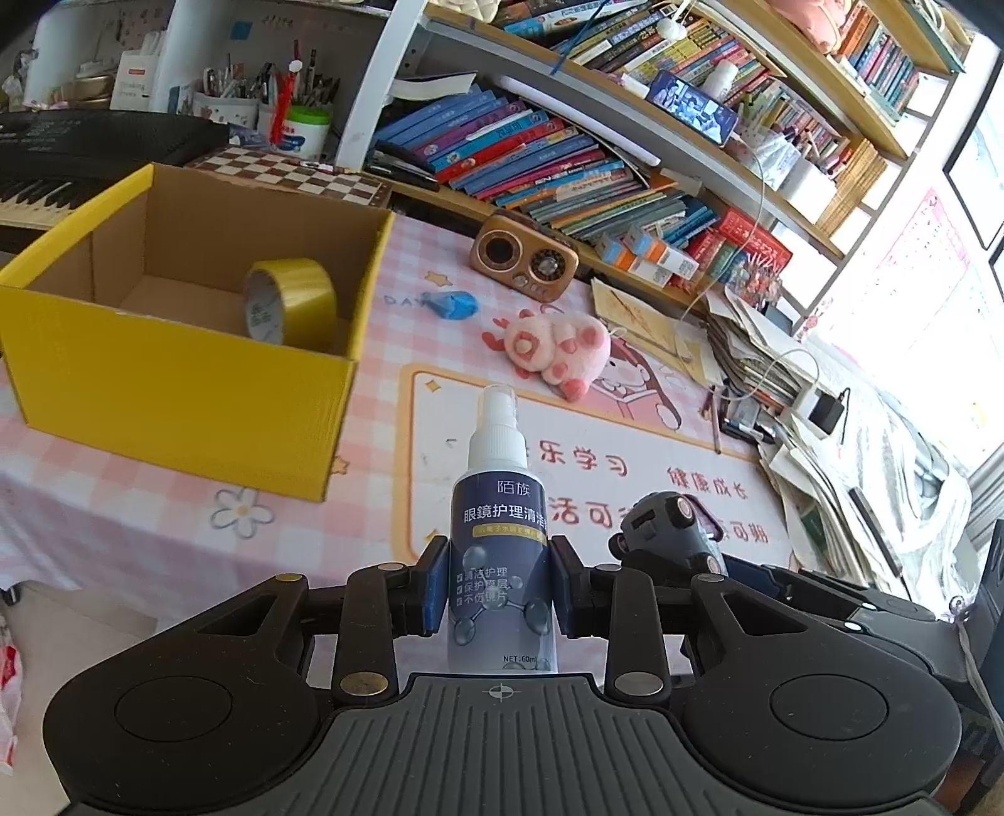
The pink plush pig at x=563, y=346 is roughly 2.8 in across.
The actual length of the pink plush pig at x=563, y=346 is close to 4.0 in.
From the lens, the yellow cardboard box is about 7.1 in away.
Seen from the camera, the chessboard lies at a depth of 19.3 in.
